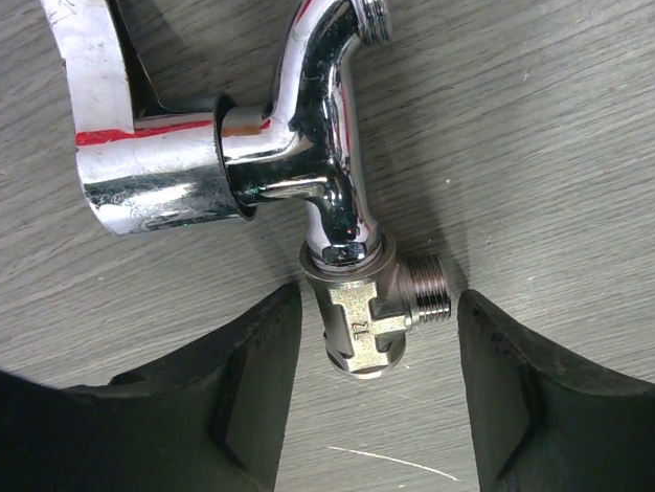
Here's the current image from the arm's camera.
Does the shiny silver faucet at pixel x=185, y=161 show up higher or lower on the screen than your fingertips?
Higher.
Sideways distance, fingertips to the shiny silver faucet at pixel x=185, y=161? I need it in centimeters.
Left 3.6 cm.
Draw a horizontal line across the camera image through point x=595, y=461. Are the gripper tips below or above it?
Above.
